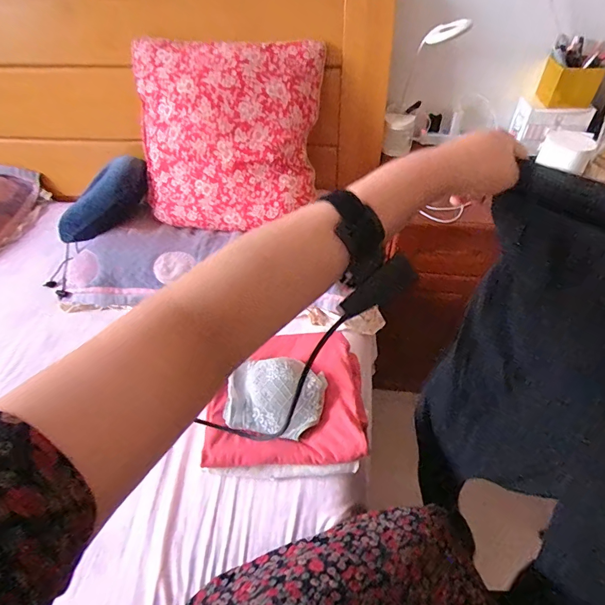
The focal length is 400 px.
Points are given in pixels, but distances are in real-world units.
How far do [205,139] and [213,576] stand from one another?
2.812ft

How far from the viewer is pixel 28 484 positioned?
18.7 centimetres

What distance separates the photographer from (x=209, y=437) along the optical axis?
69.3cm

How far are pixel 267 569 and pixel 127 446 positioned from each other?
42.0 cm

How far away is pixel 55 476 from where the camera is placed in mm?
196

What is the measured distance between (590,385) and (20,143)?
203.0 cm

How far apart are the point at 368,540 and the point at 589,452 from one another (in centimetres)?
32.8

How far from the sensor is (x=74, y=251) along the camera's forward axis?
3.570 feet

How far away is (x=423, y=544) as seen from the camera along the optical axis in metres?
0.60

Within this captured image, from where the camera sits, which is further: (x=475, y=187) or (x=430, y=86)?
(x=430, y=86)

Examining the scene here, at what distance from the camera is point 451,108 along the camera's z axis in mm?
1112

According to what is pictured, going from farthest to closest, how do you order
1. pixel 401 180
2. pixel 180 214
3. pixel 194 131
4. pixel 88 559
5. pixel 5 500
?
pixel 180 214 > pixel 194 131 > pixel 88 559 > pixel 401 180 > pixel 5 500

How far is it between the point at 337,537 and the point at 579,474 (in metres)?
0.35

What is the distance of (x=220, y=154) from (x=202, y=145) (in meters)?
0.05

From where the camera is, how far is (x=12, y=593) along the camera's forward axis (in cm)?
18.1

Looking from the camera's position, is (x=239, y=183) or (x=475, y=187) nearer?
(x=475, y=187)

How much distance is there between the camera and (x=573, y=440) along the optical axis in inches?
21.54

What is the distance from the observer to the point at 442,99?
109.8 centimetres

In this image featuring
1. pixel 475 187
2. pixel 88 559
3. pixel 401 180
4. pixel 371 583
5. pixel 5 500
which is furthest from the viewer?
pixel 88 559

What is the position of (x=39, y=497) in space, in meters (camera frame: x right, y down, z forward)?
(-0.124, 0.092, 0.189)

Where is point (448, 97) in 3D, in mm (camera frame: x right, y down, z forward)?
(403, -565, 1101)

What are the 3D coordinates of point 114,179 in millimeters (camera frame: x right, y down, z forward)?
(-501, -329, 1066)

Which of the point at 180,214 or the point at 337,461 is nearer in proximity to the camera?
the point at 337,461
